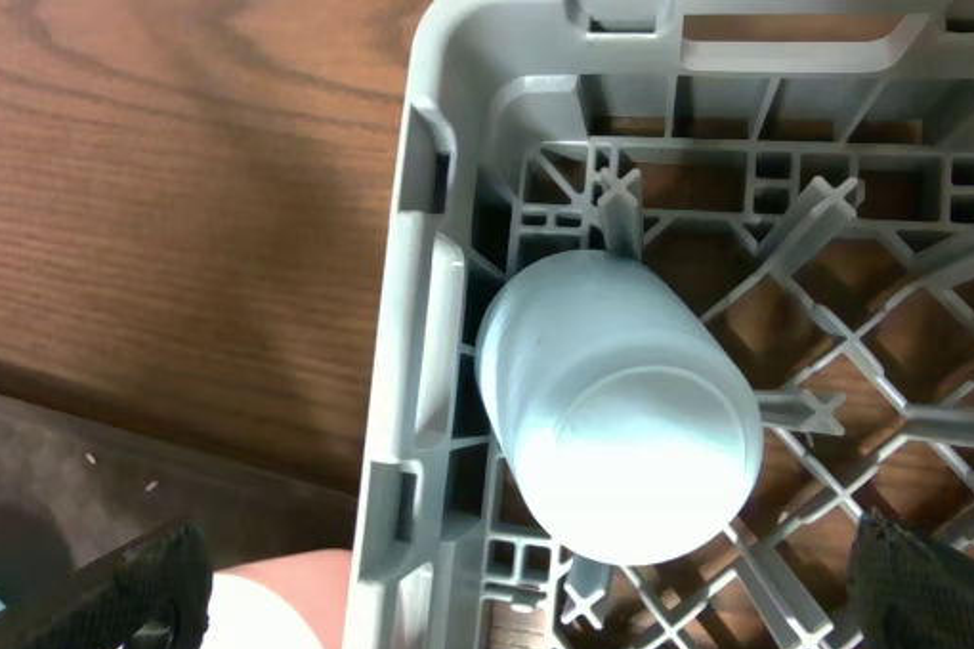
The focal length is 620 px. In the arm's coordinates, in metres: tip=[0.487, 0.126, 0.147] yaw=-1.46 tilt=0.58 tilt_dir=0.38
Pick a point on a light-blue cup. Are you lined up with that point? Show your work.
Light-blue cup: pixel (621, 430)
Where the gripper would land: (569, 522)
Gap right in the image ≈ 0.012 m
Gap up in the image ≈ 0.021 m
Image right, in the arm's axes = (cos(yaw), sin(yaw)) = (cos(-1.46), sin(-1.46)) = (0.111, -0.994)
Image up, in the arm's axes = (-sin(yaw), cos(yaw)) = (0.994, 0.111)
Move = gap right × image right + gap up × image up = 0.012 × (0.111, -0.994) + 0.021 × (0.994, 0.111) = (0.022, -0.010) m
New position = tip + move = (0.487, 0.126) + (0.022, -0.010) = (0.509, 0.116) m
Distance to move = √(0.022² + (-0.010)²) = 0.024 m
Lined up (within 0.02 m)? 0.024 ≥ 0.02, so no
